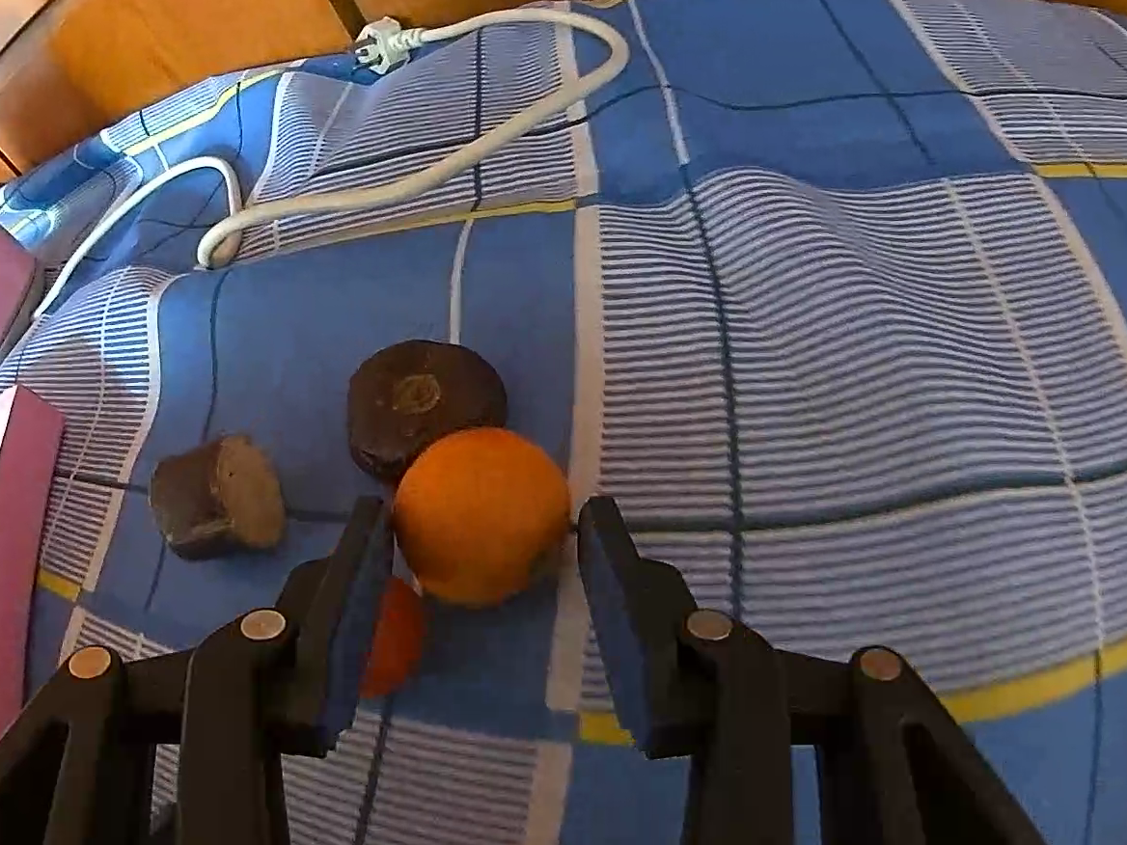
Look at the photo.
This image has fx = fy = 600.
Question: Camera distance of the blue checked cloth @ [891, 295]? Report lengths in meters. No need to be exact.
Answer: 0.13 meters

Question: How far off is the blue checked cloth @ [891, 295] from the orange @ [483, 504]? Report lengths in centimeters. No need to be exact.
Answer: 12 centimeters

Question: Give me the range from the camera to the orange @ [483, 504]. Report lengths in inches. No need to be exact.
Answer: 4 inches

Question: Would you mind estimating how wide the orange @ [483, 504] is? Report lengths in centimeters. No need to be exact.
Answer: 3 centimeters

